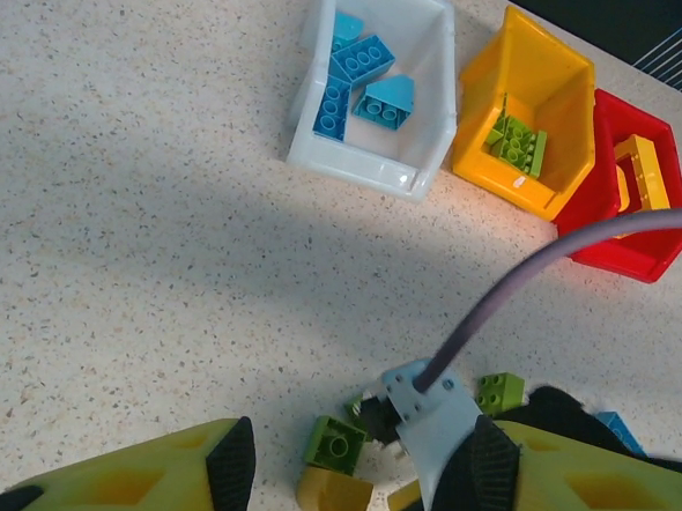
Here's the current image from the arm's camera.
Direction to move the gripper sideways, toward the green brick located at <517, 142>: right.
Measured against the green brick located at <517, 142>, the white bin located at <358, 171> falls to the left in the image.
